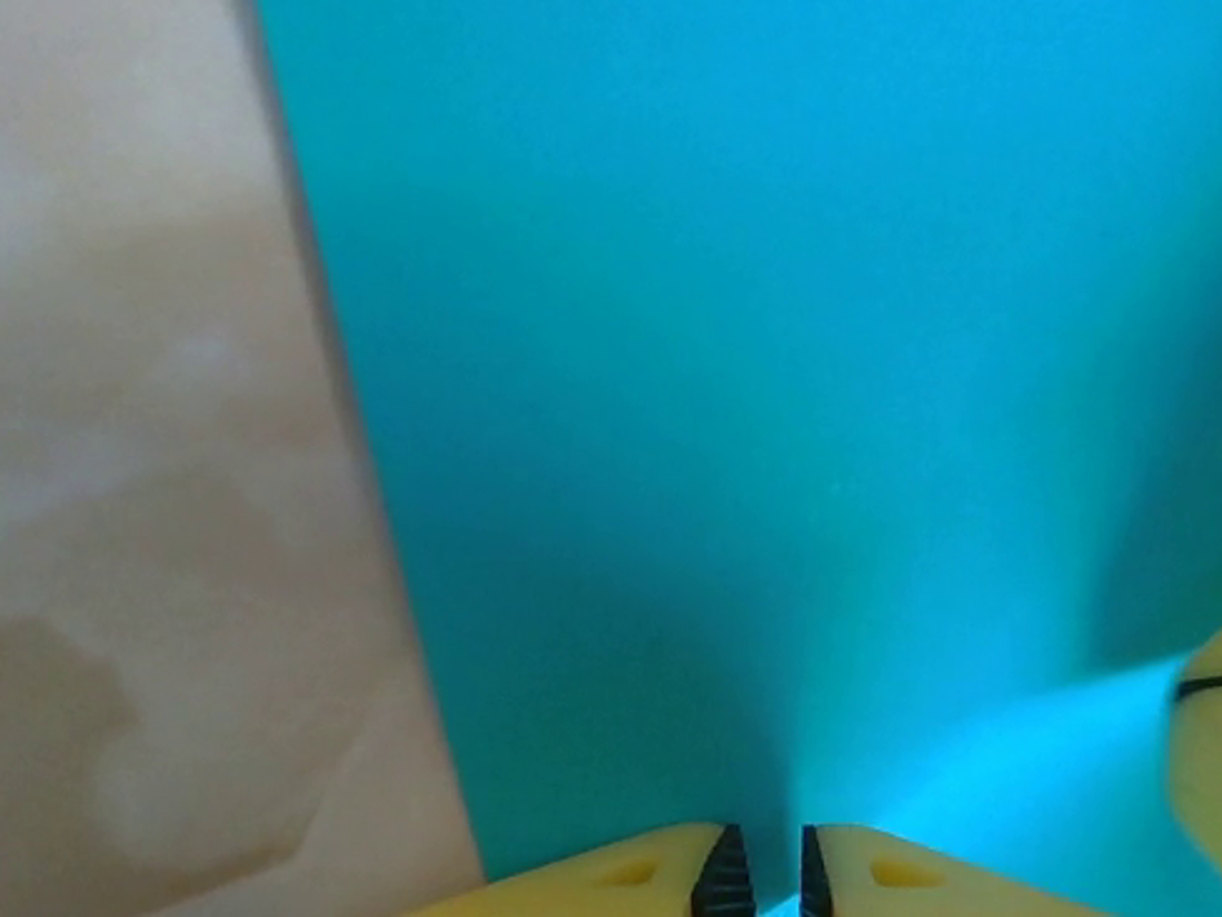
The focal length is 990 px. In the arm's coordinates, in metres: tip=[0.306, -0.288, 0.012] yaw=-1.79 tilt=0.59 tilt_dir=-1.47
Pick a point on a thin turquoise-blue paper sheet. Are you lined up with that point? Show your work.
Thin turquoise-blue paper sheet: pixel (822, 276)
Where the gripper would land: (760, 869)
Error right in the picture ~ 0.005 m
Error up in the picture ~ 0.055 m
Picture right, in the arm's axes = (cos(yaw), sin(yaw)) = (cos(-1.79), sin(-1.79)) = (-0.217, -0.976)
Picture up, in the arm's axes = (-sin(yaw), cos(yaw)) = (0.976, -0.217)
Move = error right * picture right + error up * picture up = 0.005 * (-0.217, -0.976) + 0.055 * (0.976, -0.217) = (0.053, -0.017) m
New position = tip + move = (0.306, -0.288) + (0.053, -0.017) = (0.359, -0.305) m
Length of the move = sqrt(0.053**2 + (-0.017)**2) = 0.056 m
Lined up (within 0.02 m)? 0.056 >= 0.02, so no
